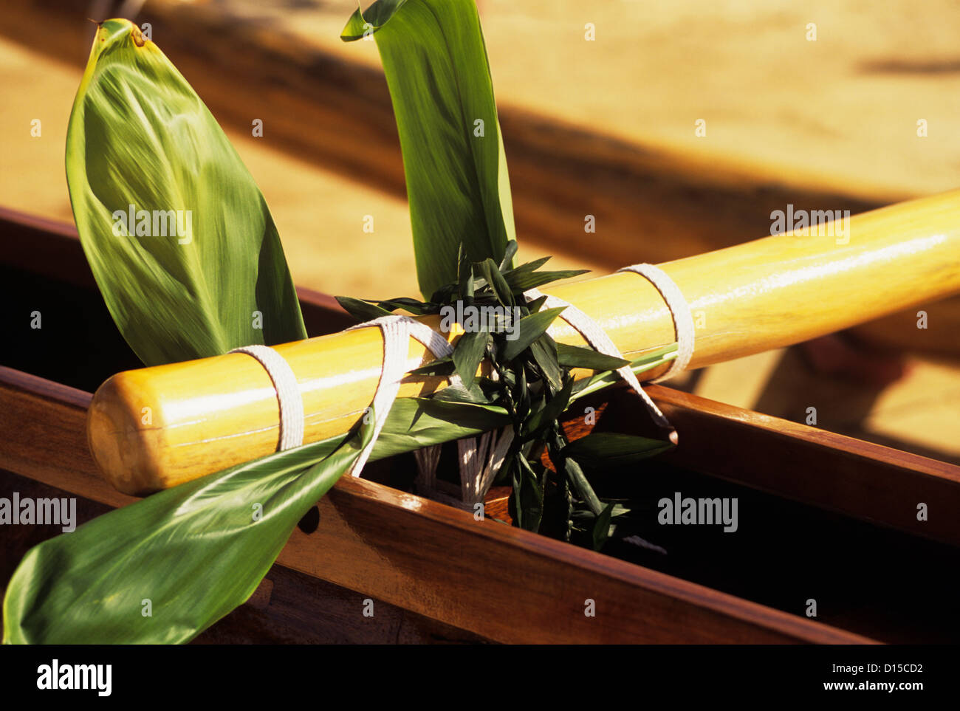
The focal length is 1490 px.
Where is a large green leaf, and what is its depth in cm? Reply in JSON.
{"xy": [159, 180], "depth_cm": 114.5}
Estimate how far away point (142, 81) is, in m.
1.137
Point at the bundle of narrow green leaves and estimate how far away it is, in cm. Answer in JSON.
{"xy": [528, 387], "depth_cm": 112.8}
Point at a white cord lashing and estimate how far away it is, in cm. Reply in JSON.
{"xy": [675, 314], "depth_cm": 121.6}
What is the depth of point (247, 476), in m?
1.019
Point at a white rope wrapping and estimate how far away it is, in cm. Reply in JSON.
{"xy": [396, 368], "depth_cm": 108.8}
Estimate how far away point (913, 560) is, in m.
1.154
